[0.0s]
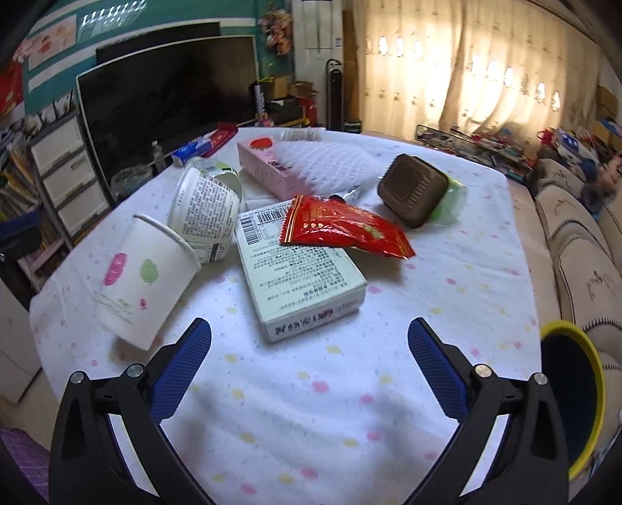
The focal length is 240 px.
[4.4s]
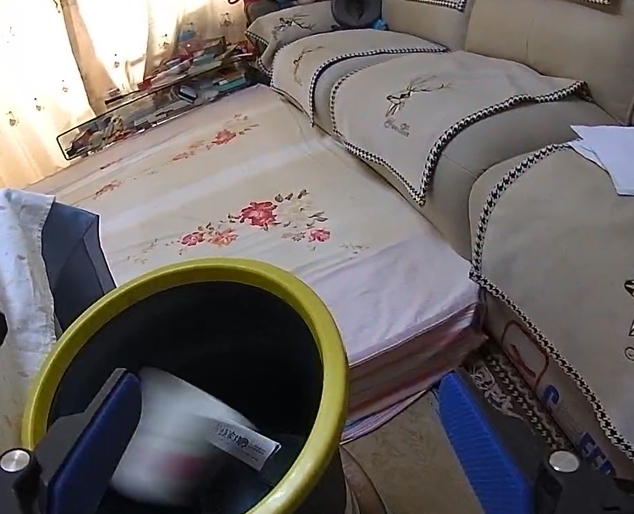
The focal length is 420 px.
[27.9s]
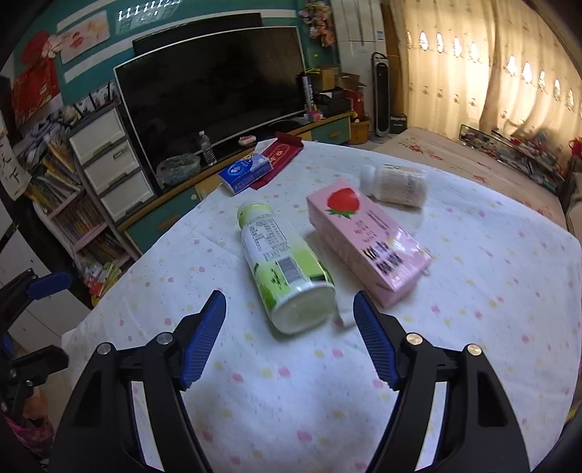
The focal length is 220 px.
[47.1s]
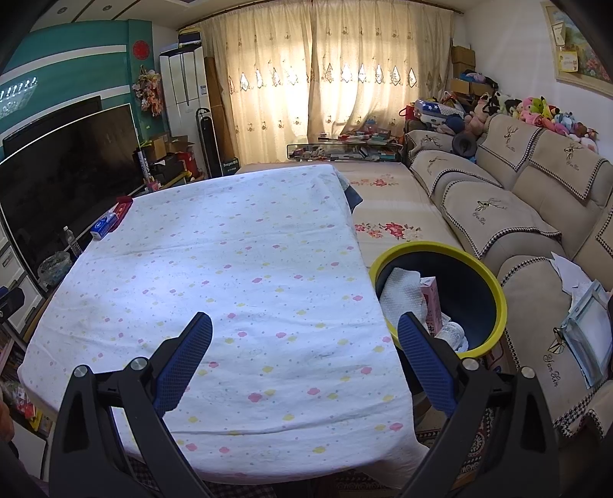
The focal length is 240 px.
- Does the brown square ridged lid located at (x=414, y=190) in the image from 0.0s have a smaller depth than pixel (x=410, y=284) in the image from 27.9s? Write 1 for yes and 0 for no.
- 0
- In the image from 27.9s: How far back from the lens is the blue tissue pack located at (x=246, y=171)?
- 336 millimeters.
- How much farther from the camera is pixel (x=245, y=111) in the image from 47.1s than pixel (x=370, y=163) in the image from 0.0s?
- 2265 millimeters.
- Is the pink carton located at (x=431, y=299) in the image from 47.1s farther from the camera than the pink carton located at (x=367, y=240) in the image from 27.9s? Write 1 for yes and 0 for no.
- 1
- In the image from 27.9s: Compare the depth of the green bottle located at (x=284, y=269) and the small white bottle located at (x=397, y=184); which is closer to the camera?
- The green bottle.
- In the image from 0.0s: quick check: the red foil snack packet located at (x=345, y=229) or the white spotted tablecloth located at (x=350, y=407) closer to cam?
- The white spotted tablecloth.
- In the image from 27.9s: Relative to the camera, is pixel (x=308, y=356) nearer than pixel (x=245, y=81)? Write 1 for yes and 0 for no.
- 1
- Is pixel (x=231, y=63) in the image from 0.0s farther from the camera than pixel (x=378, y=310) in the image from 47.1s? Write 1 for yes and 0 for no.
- 1
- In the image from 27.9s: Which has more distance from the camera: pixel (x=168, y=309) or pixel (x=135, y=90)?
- Pixel (x=135, y=90).
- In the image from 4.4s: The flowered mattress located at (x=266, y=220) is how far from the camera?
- 1236 millimeters.
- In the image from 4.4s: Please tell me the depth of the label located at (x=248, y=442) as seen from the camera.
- 328 millimeters.
